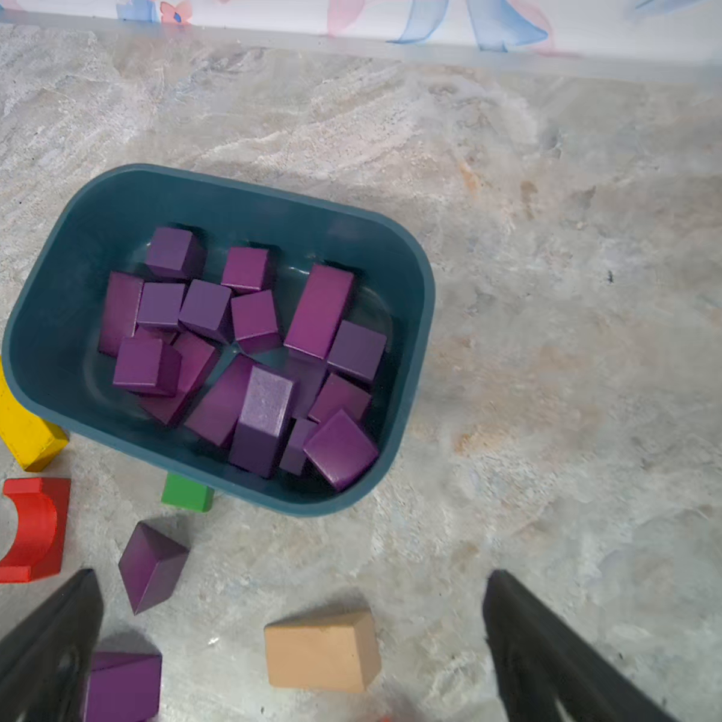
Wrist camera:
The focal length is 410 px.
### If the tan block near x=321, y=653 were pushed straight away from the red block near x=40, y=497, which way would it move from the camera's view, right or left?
right

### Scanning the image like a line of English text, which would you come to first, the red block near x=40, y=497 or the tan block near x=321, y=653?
the red block

